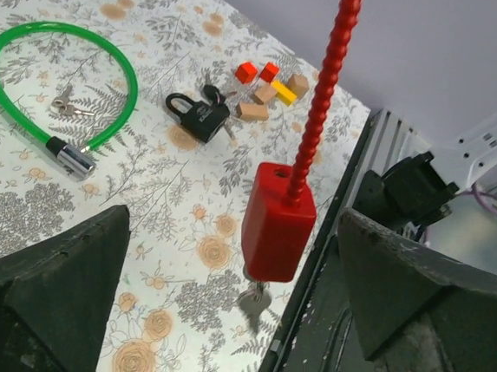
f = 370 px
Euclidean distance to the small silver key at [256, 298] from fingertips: 0.32 metres.
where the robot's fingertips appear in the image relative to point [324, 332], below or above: Above.
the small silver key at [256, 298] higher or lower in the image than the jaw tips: Lower.
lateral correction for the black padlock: Left.
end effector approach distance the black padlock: 0.31 metres.
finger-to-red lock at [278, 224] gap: 0.04 metres.
